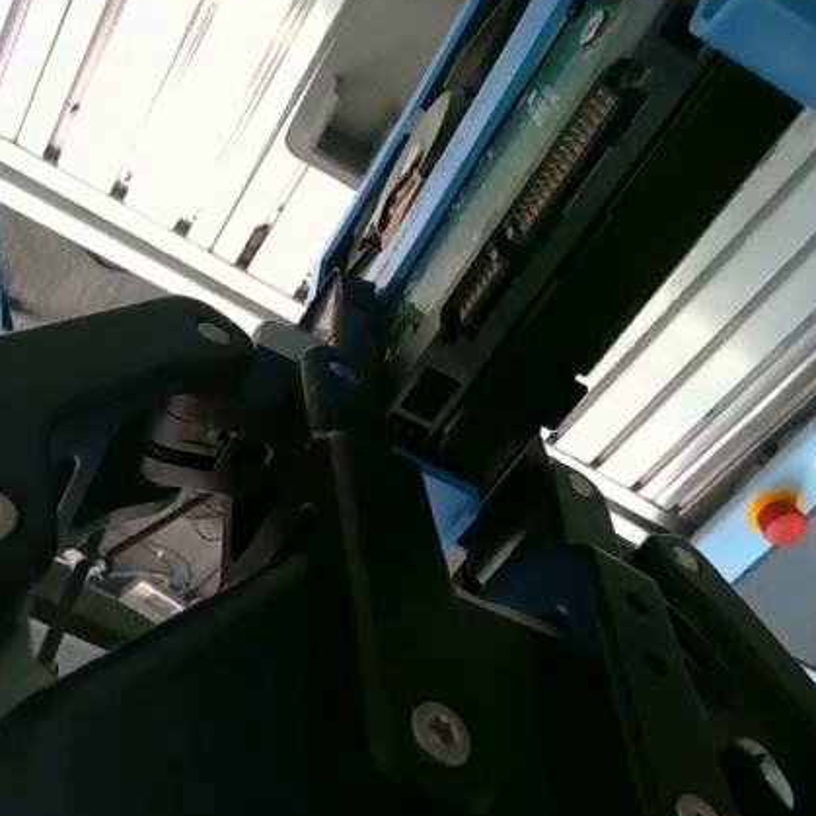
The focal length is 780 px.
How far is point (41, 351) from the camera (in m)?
0.09
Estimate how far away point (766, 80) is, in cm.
9.3
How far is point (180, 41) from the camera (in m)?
0.40
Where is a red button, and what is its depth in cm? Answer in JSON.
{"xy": [783, 524], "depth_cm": 49.9}
